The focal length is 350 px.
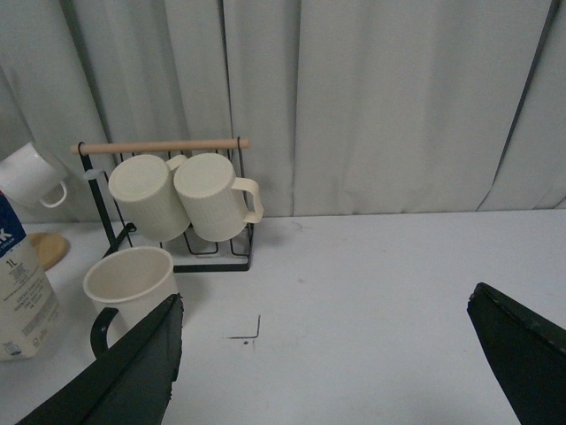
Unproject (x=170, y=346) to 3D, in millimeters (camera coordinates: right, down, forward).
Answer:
(-29, 33, 89)

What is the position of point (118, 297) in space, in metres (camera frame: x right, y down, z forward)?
(-0.198, 0.098, 0.422)

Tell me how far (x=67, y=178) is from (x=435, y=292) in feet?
1.986

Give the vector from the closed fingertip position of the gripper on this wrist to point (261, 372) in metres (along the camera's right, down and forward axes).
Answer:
(-0.032, 0.146, 0.280)

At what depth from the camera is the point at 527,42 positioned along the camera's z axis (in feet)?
1.525

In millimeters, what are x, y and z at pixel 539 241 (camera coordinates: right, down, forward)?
(419, 40, 571)

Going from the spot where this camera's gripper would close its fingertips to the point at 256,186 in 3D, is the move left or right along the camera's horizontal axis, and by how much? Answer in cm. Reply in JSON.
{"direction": "left", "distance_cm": 4.2}

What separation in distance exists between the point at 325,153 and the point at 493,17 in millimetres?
281

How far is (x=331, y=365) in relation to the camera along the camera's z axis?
0.386m

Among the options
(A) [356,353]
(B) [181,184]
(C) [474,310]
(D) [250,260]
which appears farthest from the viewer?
(D) [250,260]

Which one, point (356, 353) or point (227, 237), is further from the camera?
point (227, 237)

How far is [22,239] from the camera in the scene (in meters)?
0.341

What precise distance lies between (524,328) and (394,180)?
1.802 ft

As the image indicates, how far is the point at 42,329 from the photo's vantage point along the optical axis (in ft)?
1.272

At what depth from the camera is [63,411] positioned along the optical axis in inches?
2.40

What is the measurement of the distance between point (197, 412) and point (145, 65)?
0.437m

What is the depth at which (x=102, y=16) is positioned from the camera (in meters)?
0.455

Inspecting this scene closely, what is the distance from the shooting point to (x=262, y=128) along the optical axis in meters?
0.538

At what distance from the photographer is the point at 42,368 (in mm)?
388

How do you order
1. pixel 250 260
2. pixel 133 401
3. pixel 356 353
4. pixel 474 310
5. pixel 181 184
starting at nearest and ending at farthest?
pixel 133 401, pixel 474 310, pixel 356 353, pixel 181 184, pixel 250 260

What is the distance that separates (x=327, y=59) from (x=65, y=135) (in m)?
0.408

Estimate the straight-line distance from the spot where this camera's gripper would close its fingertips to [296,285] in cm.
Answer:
40.4

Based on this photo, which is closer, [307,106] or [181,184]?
[181,184]

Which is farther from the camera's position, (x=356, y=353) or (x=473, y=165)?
(x=473, y=165)

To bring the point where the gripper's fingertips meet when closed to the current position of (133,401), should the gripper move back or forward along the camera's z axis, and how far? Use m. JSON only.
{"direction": "back", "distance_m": 0.027}

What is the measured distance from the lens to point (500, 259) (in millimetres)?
534

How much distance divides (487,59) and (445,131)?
0.358 feet
